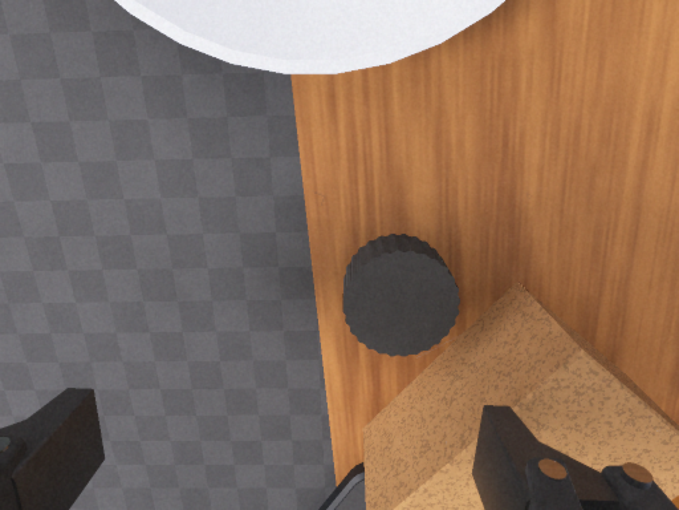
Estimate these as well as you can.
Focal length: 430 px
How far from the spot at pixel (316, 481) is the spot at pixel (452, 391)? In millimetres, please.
Roughly 80 mm.
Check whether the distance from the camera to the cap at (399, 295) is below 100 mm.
No.
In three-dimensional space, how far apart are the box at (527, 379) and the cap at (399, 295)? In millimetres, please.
Roughly 41 mm.
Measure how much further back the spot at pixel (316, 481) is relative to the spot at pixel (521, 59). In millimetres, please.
Roughly 54 mm.
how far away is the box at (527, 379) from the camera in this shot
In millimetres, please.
Roughly 113 mm.
